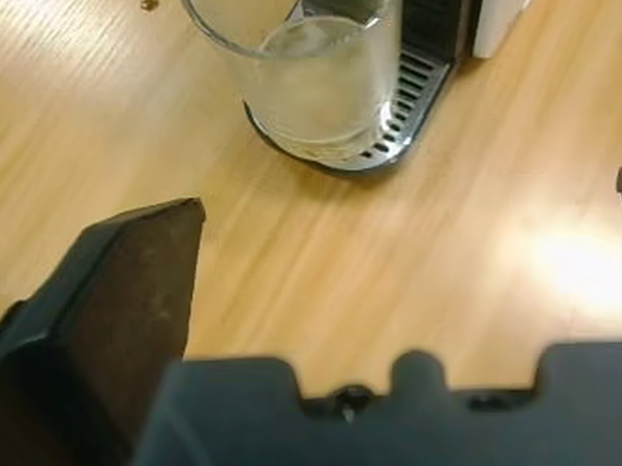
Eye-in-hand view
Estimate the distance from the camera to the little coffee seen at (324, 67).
18.6 cm
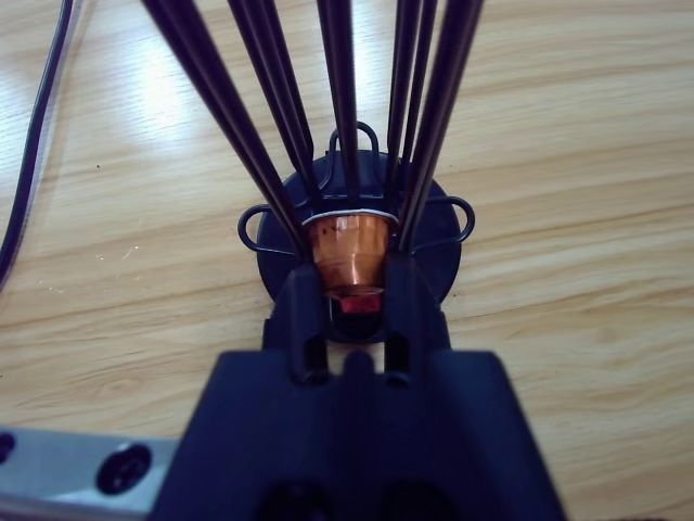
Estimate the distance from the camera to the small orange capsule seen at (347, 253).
11.0 cm
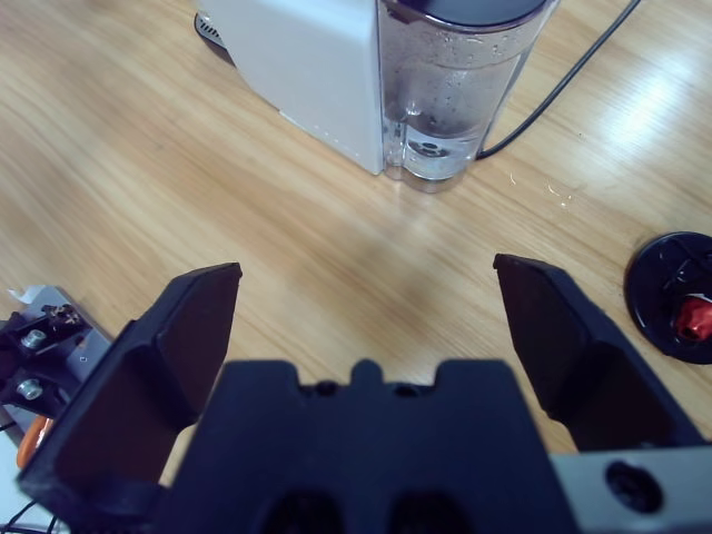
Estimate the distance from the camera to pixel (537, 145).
31.0 cm
